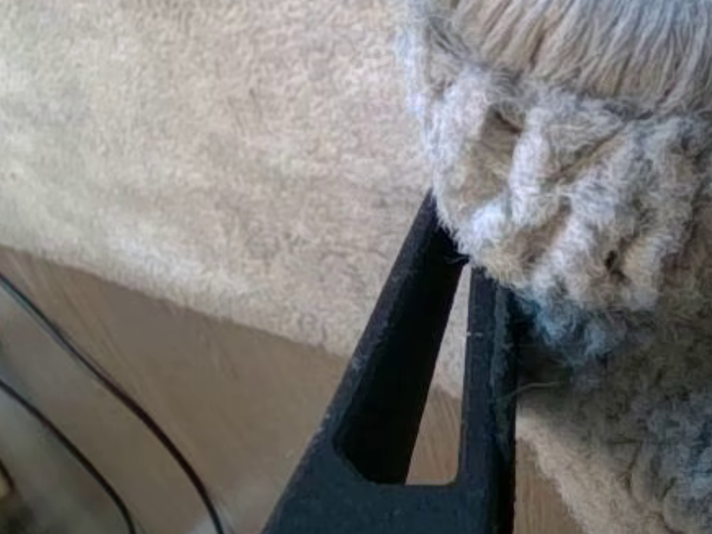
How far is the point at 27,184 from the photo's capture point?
69.5cm

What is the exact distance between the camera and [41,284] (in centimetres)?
82.9

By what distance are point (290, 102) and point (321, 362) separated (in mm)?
196

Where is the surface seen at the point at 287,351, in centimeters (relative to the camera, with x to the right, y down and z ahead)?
(-3.4, 4.5, 59.9)

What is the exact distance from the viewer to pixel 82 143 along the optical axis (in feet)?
1.956

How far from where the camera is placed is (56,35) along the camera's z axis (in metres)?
0.533

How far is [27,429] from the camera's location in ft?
3.806

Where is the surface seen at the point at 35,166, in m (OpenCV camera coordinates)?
(-0.184, -0.061, 0.669)

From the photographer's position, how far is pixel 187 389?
0.749m

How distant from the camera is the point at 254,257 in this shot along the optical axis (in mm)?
535

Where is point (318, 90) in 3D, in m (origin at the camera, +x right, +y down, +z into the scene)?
(-0.013, -0.067, 0.406)

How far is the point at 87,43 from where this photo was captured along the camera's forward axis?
516 millimetres

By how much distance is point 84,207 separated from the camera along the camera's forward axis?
0.657 metres

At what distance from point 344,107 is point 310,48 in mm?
25
